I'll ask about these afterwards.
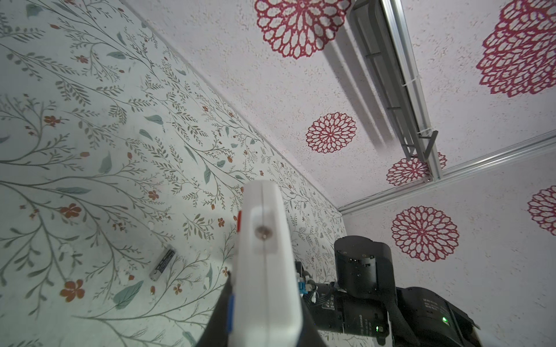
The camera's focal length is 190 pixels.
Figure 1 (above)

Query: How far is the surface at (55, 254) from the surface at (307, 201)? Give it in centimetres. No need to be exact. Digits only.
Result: 63
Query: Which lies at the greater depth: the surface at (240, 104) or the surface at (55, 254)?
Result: surface at (240, 104)
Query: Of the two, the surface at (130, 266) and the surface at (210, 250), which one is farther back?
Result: surface at (210, 250)
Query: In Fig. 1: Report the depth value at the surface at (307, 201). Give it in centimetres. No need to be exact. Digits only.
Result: 71
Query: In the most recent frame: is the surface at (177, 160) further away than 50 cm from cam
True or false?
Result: False.
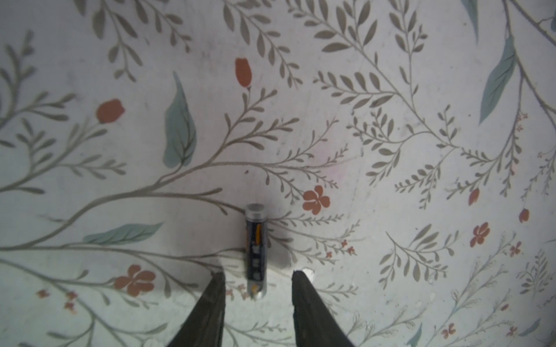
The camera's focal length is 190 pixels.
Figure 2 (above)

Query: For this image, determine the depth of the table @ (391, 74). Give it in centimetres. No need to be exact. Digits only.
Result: 9
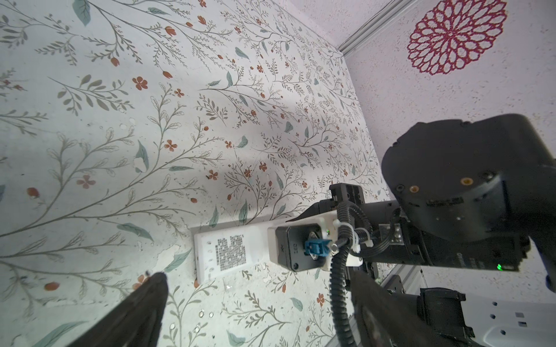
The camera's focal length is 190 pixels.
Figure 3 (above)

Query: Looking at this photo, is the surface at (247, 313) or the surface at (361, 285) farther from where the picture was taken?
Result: surface at (247, 313)
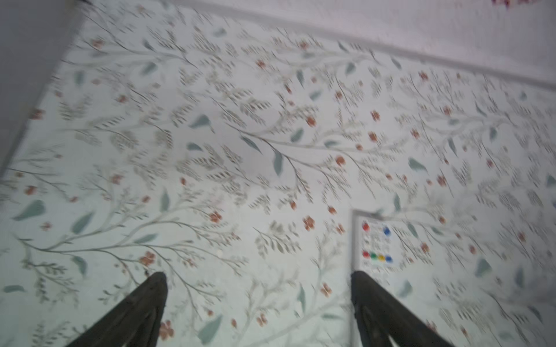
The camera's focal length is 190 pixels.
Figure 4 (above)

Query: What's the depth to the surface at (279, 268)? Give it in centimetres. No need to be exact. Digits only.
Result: 25
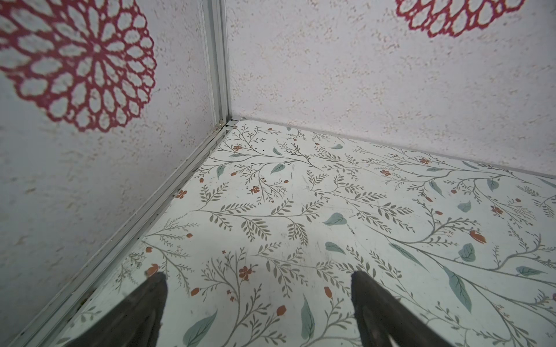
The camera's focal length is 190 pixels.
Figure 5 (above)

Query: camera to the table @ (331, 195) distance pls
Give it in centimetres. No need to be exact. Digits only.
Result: 29
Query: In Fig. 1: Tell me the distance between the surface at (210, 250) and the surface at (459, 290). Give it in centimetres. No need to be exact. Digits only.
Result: 83
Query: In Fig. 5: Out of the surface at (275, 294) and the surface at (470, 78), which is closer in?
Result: surface at (275, 294)
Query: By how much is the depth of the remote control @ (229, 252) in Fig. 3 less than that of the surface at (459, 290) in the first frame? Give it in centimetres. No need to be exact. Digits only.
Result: 41
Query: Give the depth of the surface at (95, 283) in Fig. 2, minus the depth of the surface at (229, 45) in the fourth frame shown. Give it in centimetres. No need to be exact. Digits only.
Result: -25
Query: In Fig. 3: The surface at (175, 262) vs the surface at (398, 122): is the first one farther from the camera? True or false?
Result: False.
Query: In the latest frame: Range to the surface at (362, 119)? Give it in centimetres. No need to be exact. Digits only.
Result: 42
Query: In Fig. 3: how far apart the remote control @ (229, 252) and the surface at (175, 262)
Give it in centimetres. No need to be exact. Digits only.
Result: 6
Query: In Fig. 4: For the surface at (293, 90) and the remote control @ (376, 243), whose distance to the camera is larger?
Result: surface at (293, 90)
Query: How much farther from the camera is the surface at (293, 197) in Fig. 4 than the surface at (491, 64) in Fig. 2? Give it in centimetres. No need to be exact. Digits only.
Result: 18
